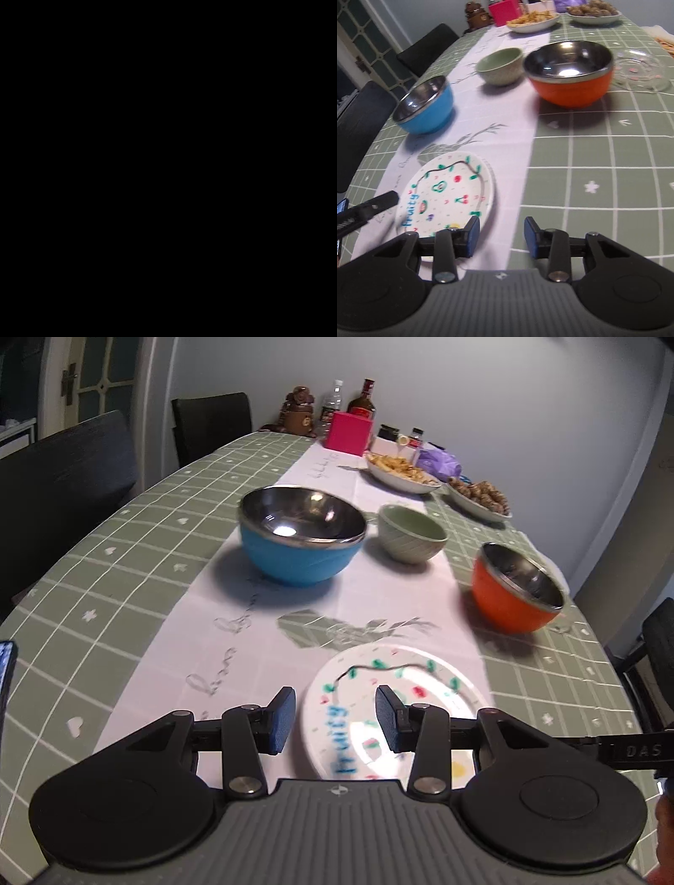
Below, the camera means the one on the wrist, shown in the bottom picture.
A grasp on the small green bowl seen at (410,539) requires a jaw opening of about 0.087 m.
